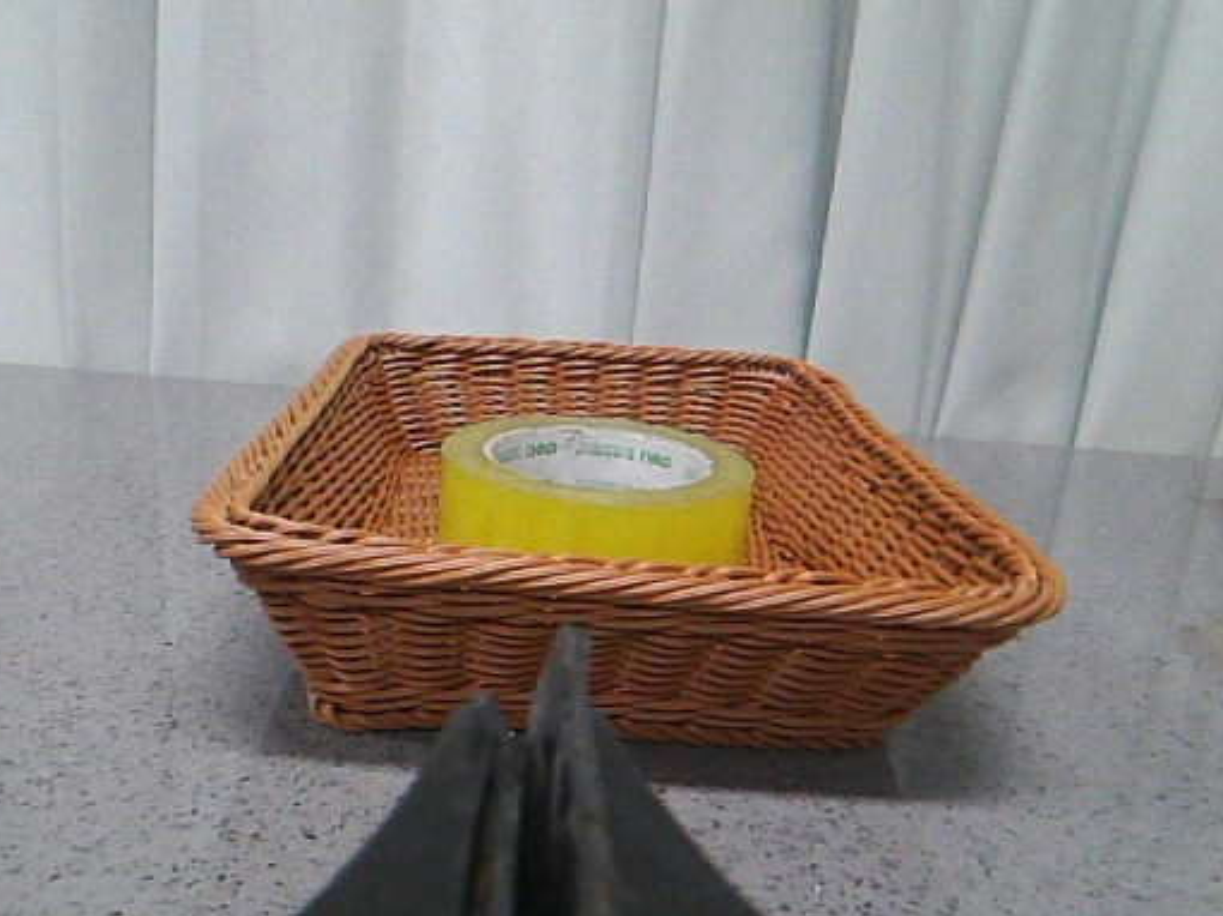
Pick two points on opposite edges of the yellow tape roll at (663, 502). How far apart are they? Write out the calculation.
Actual size ≈ 10.3 cm
Edge pixels: (442, 474), (748, 499)
Apparent size = √((748 − 442)² + (499 − 474)²) = 307 px
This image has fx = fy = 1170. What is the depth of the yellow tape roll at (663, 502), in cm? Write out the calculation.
Depth = focal length × actual size ÷ apparent size = 1170 × 10.3 ÷ 307 = 39.3 cm
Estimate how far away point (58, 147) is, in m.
0.735
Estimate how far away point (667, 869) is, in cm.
8.4
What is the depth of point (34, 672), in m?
0.371
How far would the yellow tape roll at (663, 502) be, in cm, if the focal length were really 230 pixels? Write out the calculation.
Depth = focal length × actual size ÷ apparent size = 230 × 10.3 ÷ 307 = 7.7 cm
